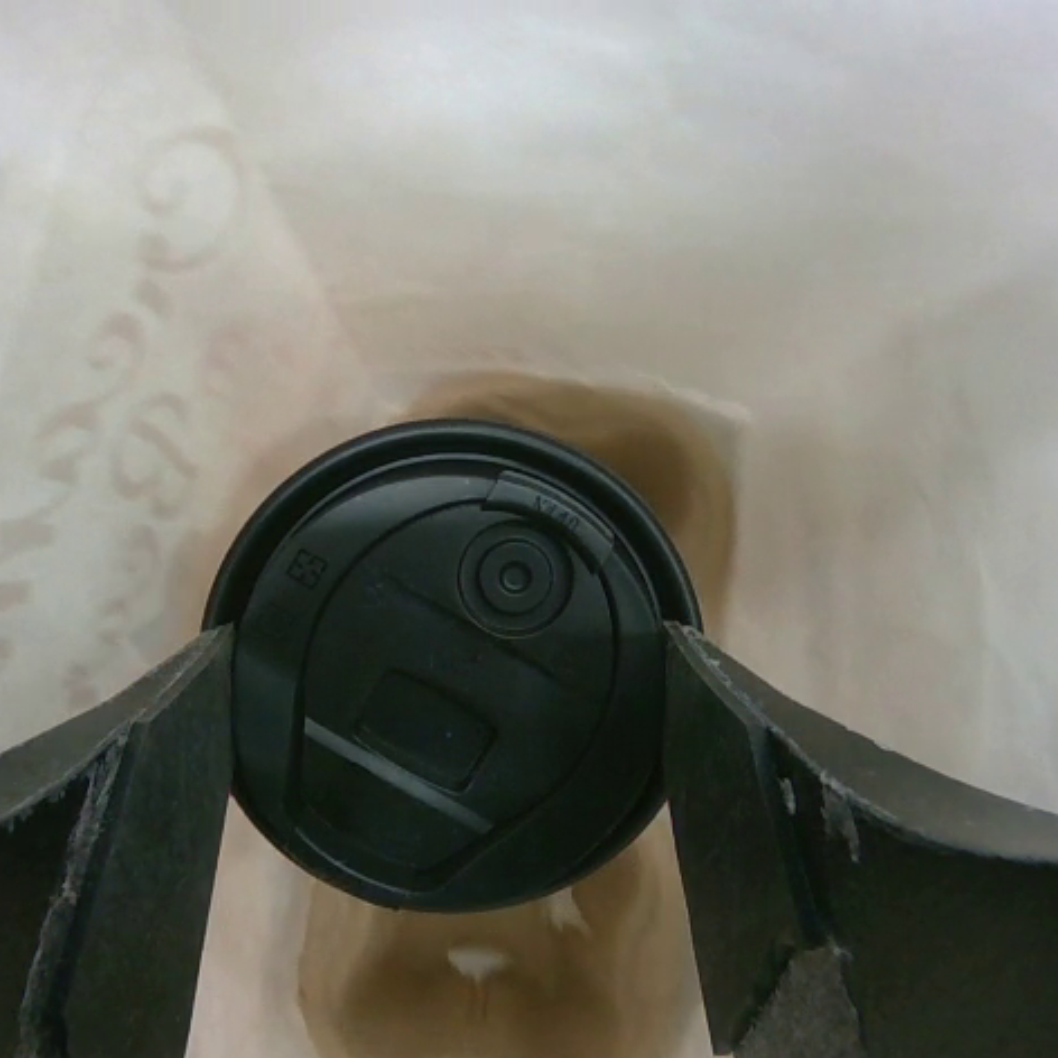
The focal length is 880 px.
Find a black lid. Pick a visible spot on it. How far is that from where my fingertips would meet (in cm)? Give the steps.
Where the fingertips would meet: pixel (453, 651), depth ≈ 14.9 cm
Black lid: pixel (447, 599), depth ≈ 14.1 cm
Ahead = object depth - fingertip depth = 14.1 - 14.9 = -0.8 cm
Right of the fingertips ≈ -0.1 cm
Down from the fingertips ≈ -0.9 cm
Straight-line distance = sqrt(ahead^2 + right^2 + down^2) = sqrt((-0.8)^2 + (-0.1)^2 + (-0.9)^2) = 1.2 cm
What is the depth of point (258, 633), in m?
0.142
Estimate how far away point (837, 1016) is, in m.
0.080
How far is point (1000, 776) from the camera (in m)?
0.245
